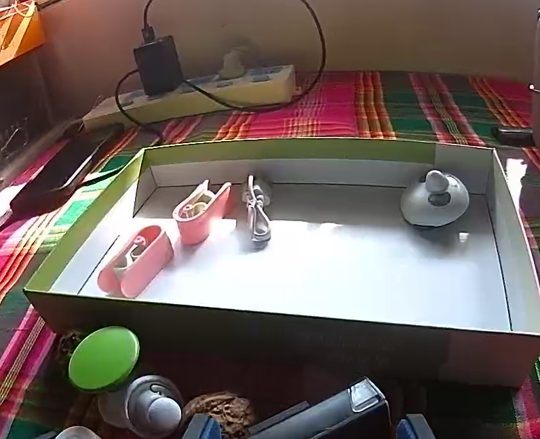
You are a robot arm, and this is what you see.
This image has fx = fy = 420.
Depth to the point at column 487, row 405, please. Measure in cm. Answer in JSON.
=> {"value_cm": 13.7}
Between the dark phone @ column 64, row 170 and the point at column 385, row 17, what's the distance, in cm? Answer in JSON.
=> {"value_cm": 41.0}
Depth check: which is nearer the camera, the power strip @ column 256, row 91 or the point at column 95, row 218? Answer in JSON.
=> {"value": "point at column 95, row 218"}
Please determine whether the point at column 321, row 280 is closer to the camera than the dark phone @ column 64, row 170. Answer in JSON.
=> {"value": true}
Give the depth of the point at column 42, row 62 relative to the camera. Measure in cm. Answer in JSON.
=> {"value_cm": 56.5}
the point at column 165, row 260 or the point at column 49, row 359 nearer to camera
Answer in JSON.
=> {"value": "point at column 49, row 359"}
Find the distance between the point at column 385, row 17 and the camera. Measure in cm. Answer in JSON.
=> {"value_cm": 47.7}
